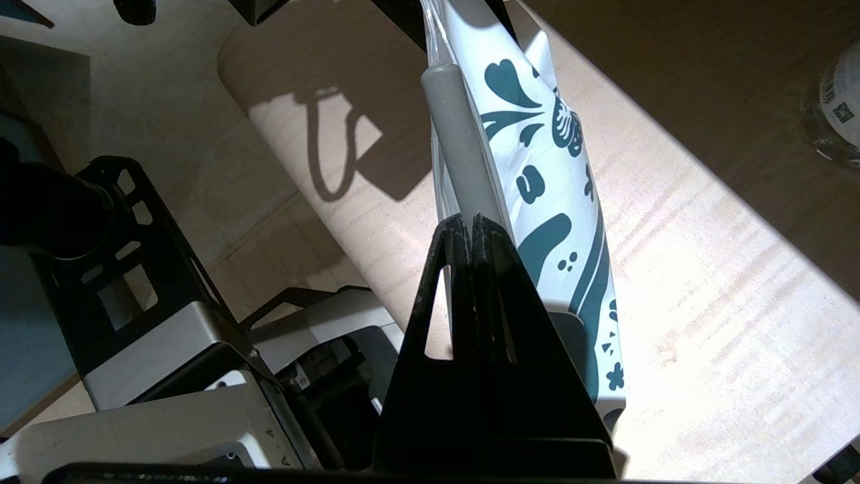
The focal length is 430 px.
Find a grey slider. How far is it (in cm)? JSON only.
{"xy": [464, 162], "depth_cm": 12.2}
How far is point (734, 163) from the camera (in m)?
0.264
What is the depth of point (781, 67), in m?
0.271
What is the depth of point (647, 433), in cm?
23.8
